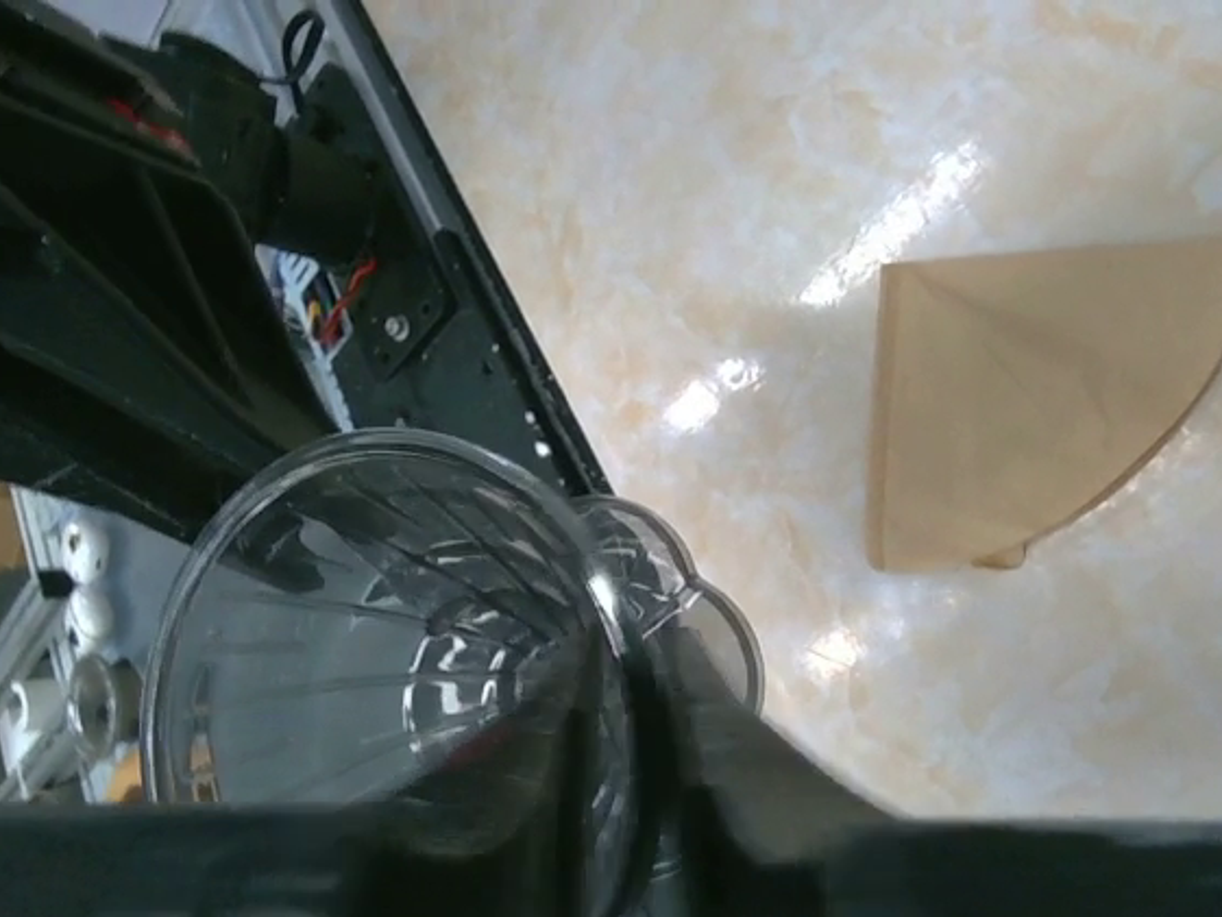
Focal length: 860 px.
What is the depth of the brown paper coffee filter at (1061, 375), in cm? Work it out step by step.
Real size ≈ 9.0 cm
Edge pixels: (1052, 250), (1073, 517)
Apparent size = √((1073 - 1052)² + (517 - 250)²) = 268 px
Depth = focal length × real size / apparent size = 860 × 9.0 / 268 = 28.9 cm
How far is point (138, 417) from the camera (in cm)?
14.3
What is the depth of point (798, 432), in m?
0.34
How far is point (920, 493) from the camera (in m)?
0.31
